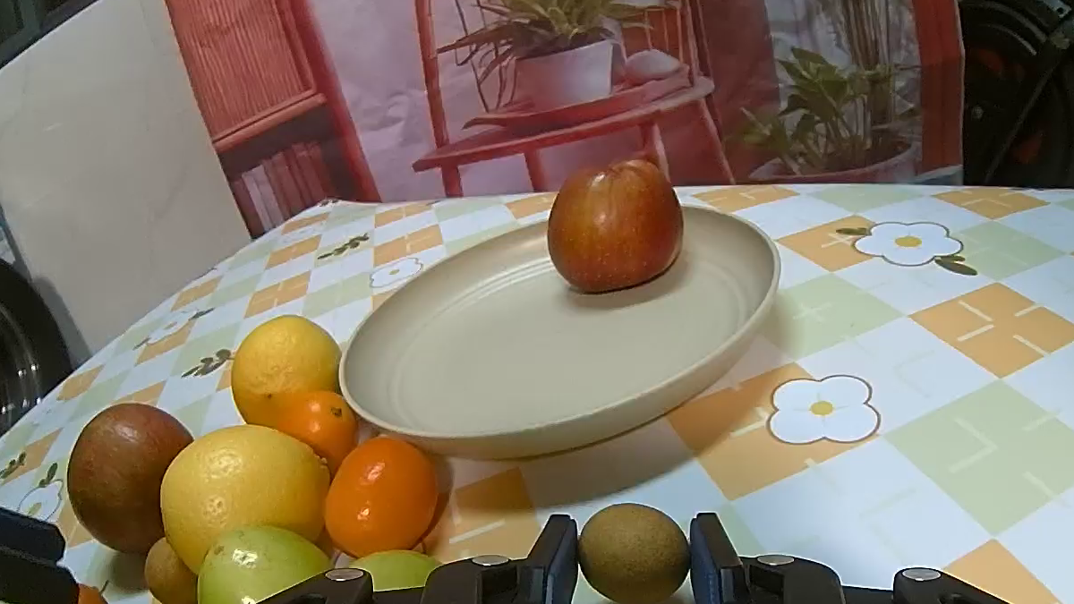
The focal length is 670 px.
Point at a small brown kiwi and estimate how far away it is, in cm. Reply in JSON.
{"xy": [631, 546], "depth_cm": 13.0}
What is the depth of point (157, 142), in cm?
96.7
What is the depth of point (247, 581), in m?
0.150
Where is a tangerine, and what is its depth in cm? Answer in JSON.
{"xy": [383, 493], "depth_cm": 19.7}
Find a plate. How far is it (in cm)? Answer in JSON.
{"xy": [482, 360], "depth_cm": 30.0}
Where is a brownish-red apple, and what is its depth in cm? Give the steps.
Pixel: (617, 223)
Endpoints: (547, 240), (681, 213)
Size in pixels = √((681 − 547)² + (240 − 213)²) = 137 px
Real size ≈ 6.4 cm
Distance = focal length × real size / size in pixels = 670 × 6.4 / 137 = 31.3 cm
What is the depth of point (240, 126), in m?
0.774
